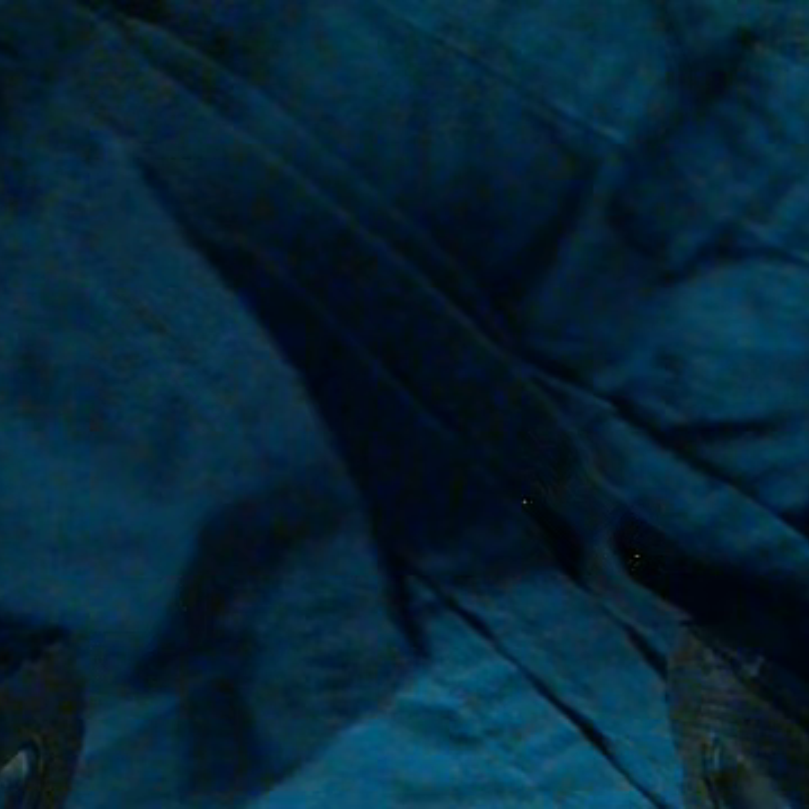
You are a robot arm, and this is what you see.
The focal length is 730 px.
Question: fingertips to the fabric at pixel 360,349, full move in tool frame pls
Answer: 0.1 in left, 1.0 in up and 1.7 in forward

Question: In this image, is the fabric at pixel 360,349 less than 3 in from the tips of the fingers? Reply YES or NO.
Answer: YES

